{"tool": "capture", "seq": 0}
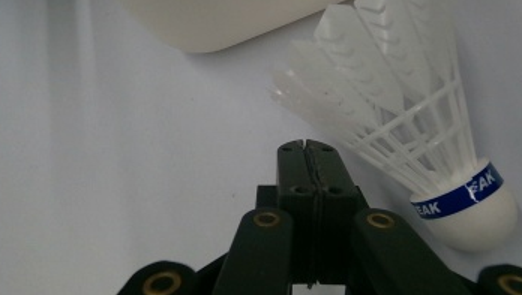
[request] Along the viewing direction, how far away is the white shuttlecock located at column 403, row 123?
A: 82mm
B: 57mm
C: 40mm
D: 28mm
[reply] A
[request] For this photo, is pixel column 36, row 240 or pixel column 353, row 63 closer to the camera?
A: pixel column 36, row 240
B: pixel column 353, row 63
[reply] B
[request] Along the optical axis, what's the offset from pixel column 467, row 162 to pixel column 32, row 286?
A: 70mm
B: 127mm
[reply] A
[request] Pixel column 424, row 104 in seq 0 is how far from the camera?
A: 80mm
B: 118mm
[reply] A
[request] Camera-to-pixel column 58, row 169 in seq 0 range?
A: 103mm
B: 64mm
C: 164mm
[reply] C
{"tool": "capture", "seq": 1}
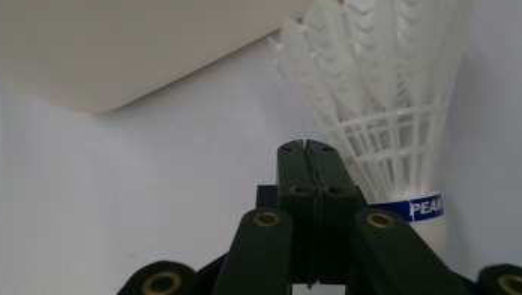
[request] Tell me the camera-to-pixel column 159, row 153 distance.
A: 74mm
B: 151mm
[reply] B
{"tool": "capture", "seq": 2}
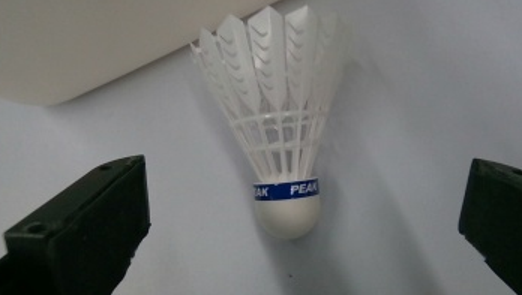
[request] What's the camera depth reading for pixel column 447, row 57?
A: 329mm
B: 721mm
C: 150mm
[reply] C
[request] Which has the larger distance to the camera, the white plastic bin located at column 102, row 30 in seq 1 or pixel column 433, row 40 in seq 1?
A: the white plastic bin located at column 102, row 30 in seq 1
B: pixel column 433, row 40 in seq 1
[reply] A
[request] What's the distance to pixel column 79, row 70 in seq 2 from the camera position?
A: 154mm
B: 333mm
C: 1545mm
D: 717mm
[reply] A
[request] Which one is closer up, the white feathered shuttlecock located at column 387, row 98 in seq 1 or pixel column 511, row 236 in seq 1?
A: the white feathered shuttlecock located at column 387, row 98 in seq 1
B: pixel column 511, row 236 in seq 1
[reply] A
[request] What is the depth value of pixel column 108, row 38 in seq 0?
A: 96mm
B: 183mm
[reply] B
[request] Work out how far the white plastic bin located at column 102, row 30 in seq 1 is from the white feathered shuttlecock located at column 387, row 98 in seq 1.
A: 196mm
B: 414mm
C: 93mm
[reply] C
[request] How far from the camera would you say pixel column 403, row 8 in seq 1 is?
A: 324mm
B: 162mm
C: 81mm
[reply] C
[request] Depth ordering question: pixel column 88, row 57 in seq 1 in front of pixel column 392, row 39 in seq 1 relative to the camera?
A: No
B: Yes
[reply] A
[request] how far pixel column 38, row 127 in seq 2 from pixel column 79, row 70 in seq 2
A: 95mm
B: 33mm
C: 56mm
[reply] C
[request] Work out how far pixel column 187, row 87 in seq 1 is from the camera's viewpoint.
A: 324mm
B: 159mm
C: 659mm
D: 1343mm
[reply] B
